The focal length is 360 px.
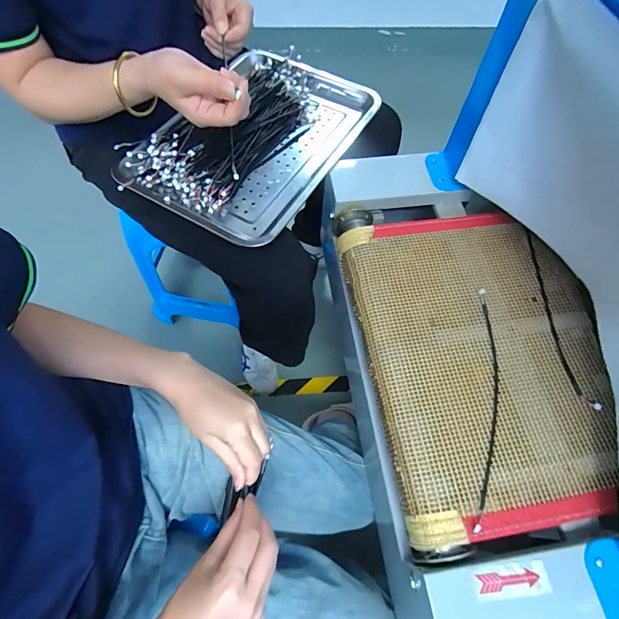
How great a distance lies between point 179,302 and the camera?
96.3cm

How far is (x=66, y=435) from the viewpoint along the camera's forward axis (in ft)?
1.020

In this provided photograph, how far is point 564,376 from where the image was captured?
0.437 metres

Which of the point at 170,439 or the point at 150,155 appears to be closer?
the point at 170,439

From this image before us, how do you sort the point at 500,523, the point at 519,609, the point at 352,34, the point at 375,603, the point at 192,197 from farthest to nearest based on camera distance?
the point at 352,34
the point at 192,197
the point at 375,603
the point at 500,523
the point at 519,609

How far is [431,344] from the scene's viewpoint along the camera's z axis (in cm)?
45.8

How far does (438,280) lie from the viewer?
1.627 ft

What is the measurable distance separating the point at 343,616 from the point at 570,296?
0.486 meters

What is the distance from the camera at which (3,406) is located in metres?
0.274

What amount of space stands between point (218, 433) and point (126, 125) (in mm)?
506

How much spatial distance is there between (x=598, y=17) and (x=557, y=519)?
1.498 ft

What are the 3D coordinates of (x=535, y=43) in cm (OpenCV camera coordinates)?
(23.4, -27.4, 37.5)

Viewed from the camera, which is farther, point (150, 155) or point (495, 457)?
point (150, 155)

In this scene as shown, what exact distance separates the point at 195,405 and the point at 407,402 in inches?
9.41

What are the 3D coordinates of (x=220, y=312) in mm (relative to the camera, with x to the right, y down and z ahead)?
(-236, 9, 959)

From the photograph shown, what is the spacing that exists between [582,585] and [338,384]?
70.6cm

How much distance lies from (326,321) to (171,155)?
68.4 centimetres

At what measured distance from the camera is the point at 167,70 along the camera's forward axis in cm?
38.5

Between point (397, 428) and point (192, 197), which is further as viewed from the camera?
point (192, 197)

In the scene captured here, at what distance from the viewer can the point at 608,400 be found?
1.402 ft

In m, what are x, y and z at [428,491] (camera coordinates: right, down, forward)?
(0.124, 0.190, 0.380)

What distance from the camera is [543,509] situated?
14.66 inches

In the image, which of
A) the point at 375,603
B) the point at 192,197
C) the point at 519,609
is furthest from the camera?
the point at 192,197
